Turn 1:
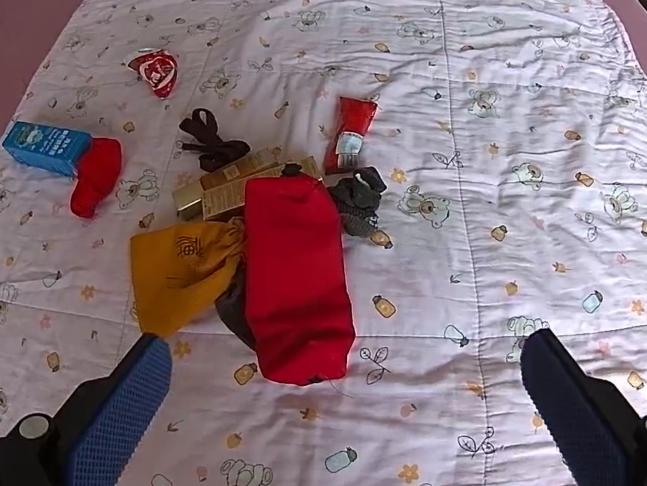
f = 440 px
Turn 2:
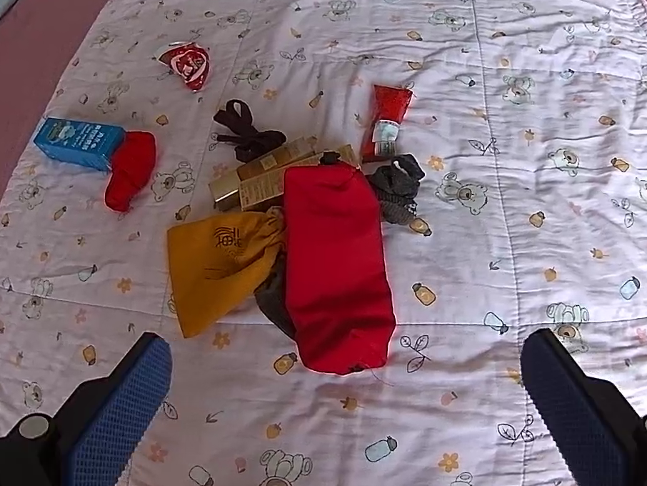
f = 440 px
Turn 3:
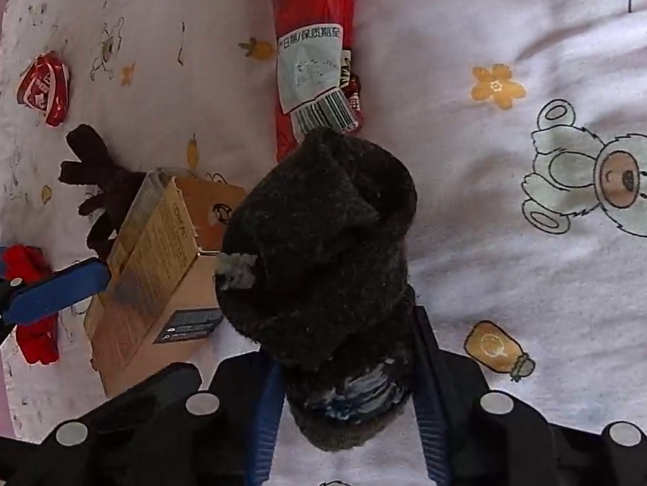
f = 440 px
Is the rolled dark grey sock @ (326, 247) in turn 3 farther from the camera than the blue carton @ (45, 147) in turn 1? No
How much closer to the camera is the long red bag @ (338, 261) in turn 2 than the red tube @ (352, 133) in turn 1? 10.3 centimeters
